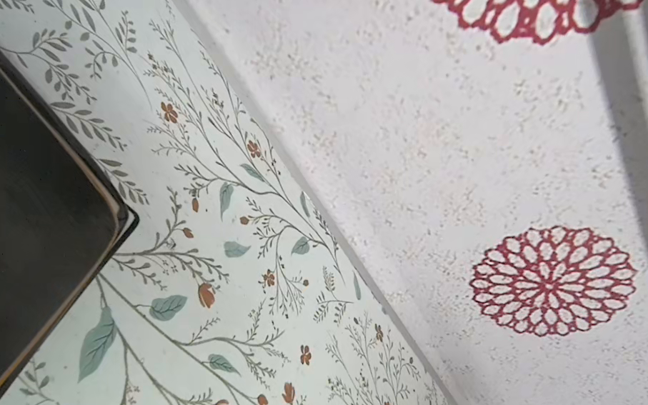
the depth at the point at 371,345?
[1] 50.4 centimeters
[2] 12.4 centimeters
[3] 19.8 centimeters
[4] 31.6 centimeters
[1] 50.4 centimeters
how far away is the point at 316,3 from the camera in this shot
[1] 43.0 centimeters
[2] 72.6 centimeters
[1] 43.0 centimeters
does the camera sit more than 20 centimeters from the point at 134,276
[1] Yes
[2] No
[1] Yes
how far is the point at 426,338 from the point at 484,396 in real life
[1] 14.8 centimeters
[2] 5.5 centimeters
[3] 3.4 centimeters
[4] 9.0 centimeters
[1] 14.8 centimeters
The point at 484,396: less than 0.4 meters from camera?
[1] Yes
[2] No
[2] No
